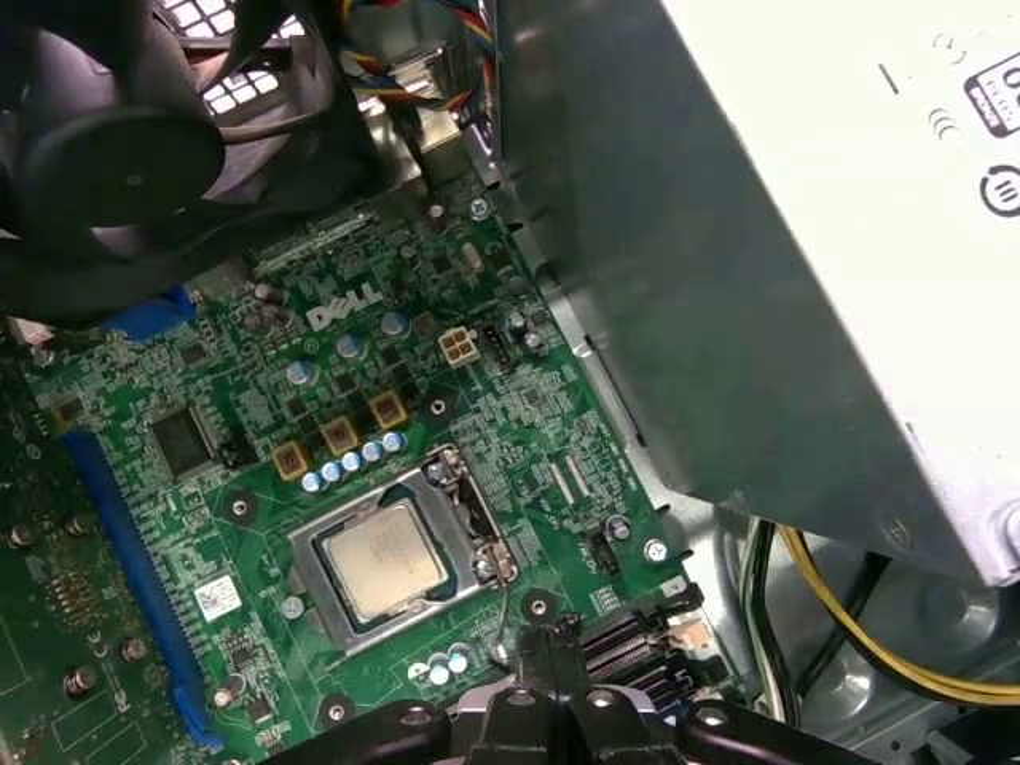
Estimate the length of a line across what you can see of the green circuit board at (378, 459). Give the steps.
Actual span: about 15.9 cm
Endpoints: (158, 571), (576, 359)
Apparent span = sqrt((576 - 158)^2 + (571 - 359)^2) = 469 px
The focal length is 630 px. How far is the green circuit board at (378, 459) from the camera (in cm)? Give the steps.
Depth = focal length * actual span / apparent span = 630 * 15.9 / 469 = 21.4 cm
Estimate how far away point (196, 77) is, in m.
0.126
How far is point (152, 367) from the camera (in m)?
0.217
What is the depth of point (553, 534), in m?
0.213
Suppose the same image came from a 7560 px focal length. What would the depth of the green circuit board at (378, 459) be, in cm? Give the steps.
Depth = focal length * actual span / apparent span = 7560 * 15.9 / 469 = 256.3 cm
